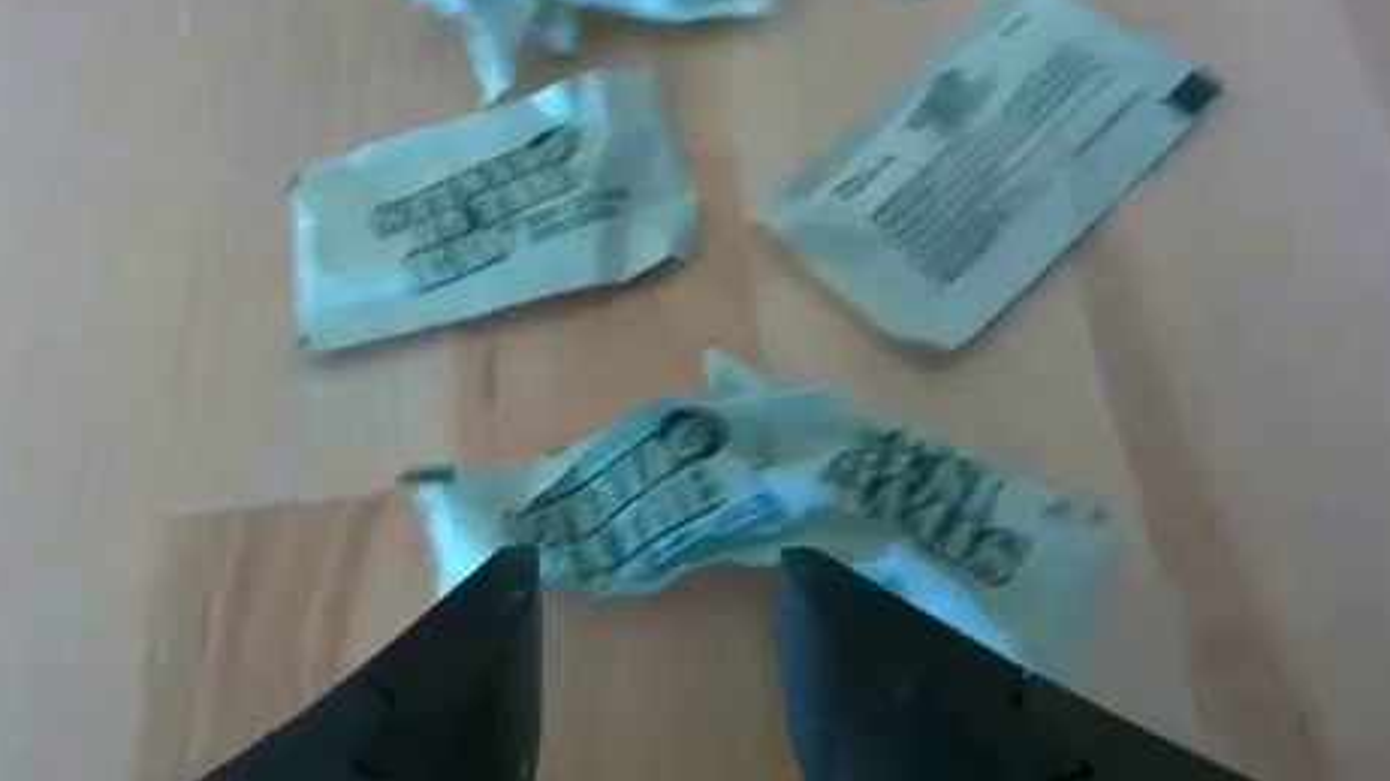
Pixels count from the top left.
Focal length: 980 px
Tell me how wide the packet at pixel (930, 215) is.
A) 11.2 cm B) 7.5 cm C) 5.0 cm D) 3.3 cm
D
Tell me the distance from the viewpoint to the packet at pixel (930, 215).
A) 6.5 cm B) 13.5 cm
B
